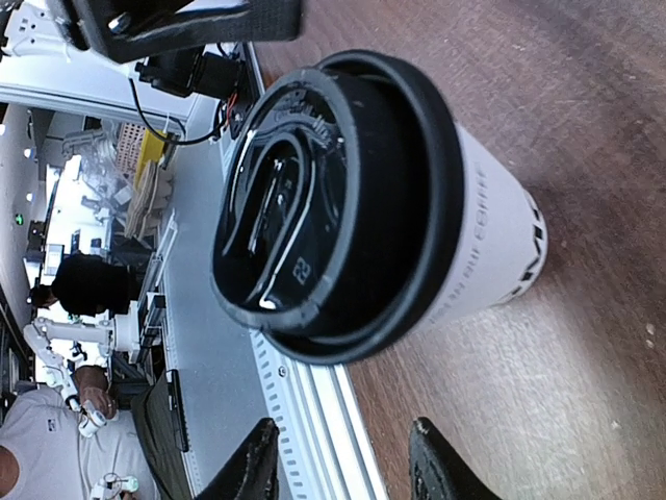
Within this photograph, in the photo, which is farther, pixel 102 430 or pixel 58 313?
pixel 58 313

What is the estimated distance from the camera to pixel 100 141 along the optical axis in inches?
32.11

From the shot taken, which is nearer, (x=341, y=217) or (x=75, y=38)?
(x=341, y=217)

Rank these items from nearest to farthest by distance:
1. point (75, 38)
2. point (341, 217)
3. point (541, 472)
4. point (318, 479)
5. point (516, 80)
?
point (341, 217)
point (75, 38)
point (541, 472)
point (516, 80)
point (318, 479)

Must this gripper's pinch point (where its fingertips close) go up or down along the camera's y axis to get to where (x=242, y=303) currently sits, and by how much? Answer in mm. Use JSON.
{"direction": "up", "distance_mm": 40}

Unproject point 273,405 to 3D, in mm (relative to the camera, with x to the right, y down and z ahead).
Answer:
(-62, 151, 311)

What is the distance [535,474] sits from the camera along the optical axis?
0.426ft

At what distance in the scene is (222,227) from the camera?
106 millimetres

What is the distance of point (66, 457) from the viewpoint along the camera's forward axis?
0.59 m

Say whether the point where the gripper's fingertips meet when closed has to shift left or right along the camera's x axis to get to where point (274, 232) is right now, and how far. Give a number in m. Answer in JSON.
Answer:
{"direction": "left", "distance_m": 0.018}

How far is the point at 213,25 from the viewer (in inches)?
3.11

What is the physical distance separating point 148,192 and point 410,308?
77.2 centimetres

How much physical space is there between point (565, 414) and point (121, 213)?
43.22 inches

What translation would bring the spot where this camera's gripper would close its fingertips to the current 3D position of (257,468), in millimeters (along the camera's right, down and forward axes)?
(-20, -5, -24)

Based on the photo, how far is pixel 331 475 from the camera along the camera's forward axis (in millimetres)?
242

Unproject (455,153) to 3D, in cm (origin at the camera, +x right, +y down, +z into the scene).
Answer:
(2.3, -1.9, 6.6)

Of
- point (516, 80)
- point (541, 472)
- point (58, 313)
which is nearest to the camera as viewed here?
point (541, 472)

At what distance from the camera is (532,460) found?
0.13 metres

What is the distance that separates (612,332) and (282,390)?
26.7 cm

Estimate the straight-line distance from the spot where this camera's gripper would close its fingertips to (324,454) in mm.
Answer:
195

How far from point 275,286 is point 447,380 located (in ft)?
0.46

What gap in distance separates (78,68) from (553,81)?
78.8 cm

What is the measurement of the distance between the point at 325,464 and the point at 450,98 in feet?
0.92

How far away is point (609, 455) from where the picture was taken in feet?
0.34

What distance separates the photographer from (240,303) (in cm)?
8.9

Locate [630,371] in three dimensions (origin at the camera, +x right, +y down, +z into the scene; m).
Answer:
(0.123, 0.052, 0.107)

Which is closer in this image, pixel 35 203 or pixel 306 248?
pixel 306 248
